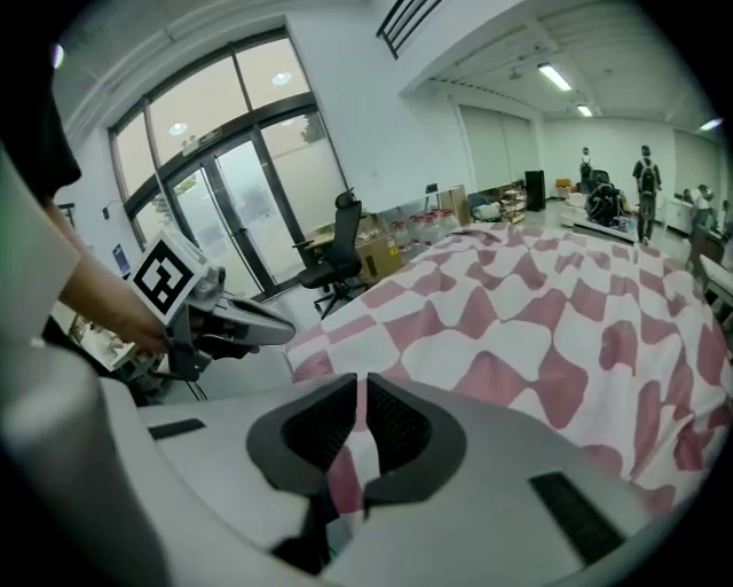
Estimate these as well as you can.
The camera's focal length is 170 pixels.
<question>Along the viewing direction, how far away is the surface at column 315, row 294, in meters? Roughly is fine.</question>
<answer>It's roughly 2.28 m from the lens.</answer>
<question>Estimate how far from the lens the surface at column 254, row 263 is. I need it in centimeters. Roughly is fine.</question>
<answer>Maybe 240 cm.</answer>
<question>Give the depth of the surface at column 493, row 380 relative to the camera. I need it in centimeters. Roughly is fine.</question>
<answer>Maybe 14 cm.</answer>
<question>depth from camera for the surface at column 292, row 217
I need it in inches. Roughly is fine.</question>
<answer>92 in or so.</answer>
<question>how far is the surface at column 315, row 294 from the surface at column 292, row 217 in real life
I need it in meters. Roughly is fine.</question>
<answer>I'd say 1.20 m.</answer>
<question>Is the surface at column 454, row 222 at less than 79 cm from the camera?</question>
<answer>no</answer>
